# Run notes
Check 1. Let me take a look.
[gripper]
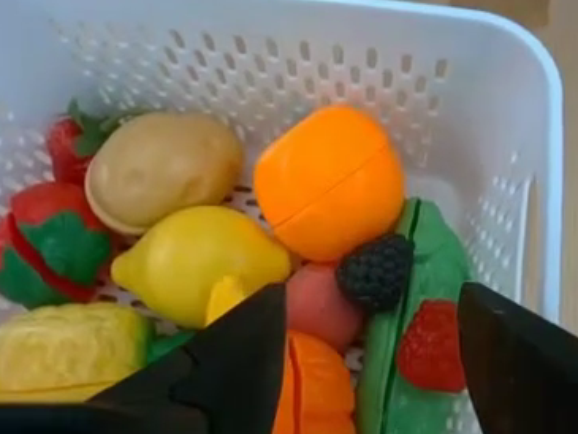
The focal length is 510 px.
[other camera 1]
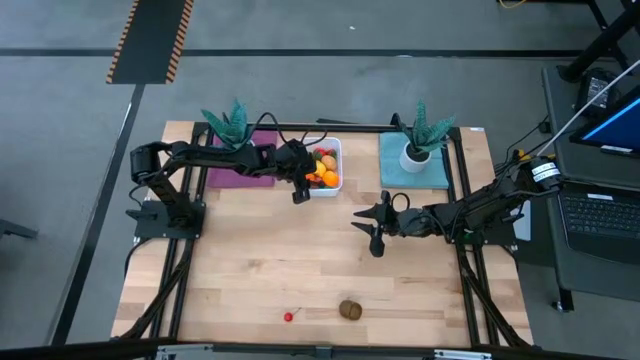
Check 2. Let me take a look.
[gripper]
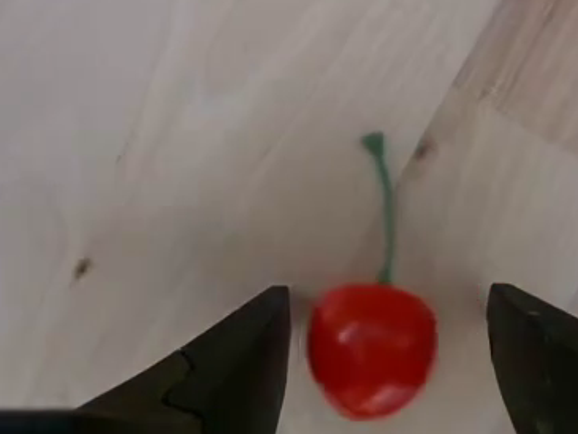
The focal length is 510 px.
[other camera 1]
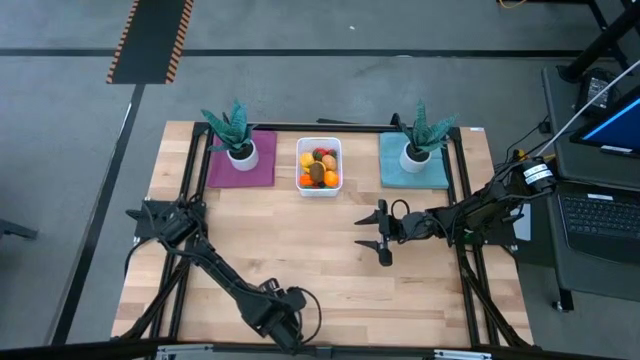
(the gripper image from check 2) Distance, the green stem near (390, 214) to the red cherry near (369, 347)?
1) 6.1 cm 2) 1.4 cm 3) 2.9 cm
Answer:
3
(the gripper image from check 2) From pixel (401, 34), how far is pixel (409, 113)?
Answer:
1.6 cm.
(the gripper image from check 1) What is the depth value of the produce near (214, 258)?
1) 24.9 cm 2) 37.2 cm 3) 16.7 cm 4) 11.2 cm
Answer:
3
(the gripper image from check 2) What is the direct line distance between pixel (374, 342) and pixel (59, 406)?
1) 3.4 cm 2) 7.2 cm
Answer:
2
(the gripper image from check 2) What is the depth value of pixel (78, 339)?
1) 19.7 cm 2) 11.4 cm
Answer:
2
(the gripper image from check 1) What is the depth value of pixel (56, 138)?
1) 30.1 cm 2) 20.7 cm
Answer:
2
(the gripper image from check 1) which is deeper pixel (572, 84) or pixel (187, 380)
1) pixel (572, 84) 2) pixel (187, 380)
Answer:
1
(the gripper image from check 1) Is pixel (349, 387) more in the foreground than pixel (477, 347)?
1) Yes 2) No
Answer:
2
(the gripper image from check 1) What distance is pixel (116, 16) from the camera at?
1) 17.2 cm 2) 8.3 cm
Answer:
1
